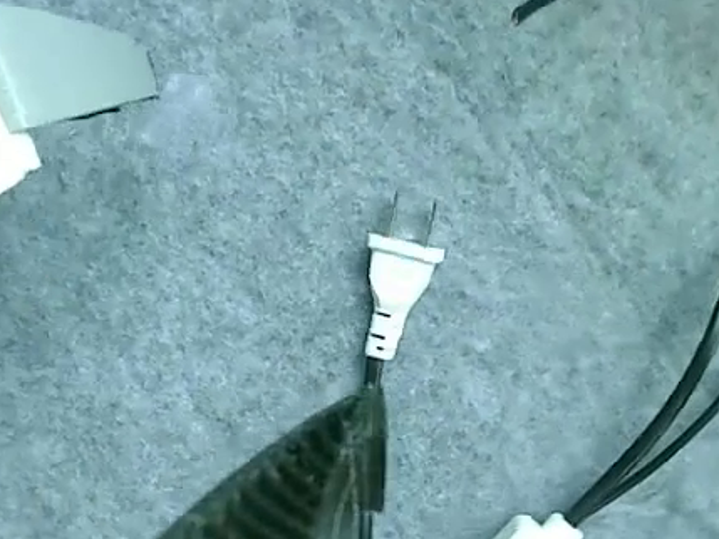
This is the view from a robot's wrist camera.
<question>So how far is the point at [714, 268] from the plug at pixel [399, 280]?</question>
<answer>Approx. 0.109 metres.</answer>
<question>Along the viewing direction, how far away is the point at [714, 268]?</question>
<answer>Approx. 0.249 metres.</answer>
<question>depth of the plug at pixel [399, 280]</question>
<answer>Approx. 0.252 metres.</answer>
<question>Say the depth of the point at [403, 246].</question>
<answer>Approx. 0.252 metres.</answer>
<question>Could you estimate how far the point at [527, 32] is from the camera?</question>
<answer>Approx. 0.254 metres.</answer>
<question>depth of the point at [161, 302]</question>
<answer>Approx. 0.268 metres.</answer>
